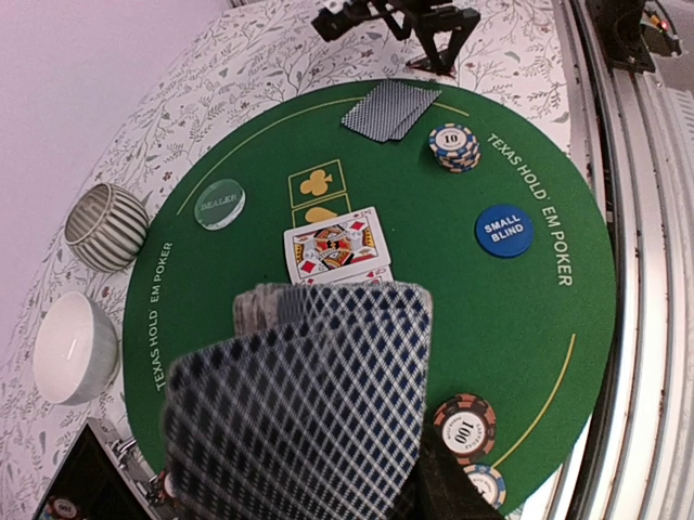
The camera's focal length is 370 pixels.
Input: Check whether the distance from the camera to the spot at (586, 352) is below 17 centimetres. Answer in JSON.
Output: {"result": false}
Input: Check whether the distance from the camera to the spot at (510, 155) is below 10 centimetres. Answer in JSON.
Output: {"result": false}
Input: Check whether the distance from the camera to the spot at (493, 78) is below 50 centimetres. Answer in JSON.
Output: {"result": true}
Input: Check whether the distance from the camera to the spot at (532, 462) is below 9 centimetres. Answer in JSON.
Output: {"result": false}
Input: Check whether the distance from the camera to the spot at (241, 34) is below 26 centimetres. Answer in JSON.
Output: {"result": false}
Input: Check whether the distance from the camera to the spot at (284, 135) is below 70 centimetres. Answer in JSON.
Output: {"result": true}
